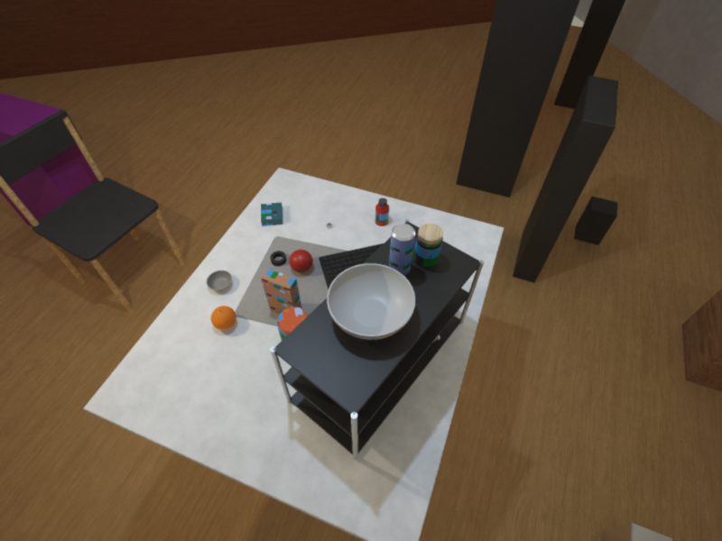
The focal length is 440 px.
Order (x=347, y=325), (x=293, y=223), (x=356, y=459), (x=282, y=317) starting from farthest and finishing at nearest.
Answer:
(x=293, y=223) > (x=282, y=317) > (x=356, y=459) > (x=347, y=325)

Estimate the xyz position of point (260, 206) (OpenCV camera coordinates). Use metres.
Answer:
(-0.374, -0.237, 1.626)

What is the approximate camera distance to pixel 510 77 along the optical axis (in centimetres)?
231.6

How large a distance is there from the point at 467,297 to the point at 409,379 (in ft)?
0.901

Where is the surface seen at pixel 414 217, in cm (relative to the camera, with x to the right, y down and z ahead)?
(19.5, -19.2, 159.2)

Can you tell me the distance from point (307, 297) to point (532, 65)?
5.779ft

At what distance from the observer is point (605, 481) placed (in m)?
1.808

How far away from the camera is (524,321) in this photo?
2.290m

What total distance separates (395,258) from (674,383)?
1.853 metres

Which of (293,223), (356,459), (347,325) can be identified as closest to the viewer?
(347,325)

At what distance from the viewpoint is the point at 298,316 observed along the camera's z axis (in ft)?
3.821

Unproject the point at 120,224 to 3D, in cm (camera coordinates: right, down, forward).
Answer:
(-114.7, -21.7, 208.5)

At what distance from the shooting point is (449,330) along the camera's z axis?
128.4cm

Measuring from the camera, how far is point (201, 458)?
107.2 centimetres

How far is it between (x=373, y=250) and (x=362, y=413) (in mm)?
619

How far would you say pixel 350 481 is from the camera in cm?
103.9

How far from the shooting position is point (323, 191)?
1.679 m

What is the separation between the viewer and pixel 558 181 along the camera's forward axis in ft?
6.315

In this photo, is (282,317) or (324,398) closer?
(324,398)

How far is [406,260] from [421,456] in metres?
0.488

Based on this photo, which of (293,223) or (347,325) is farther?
(293,223)

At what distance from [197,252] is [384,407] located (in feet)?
6.007
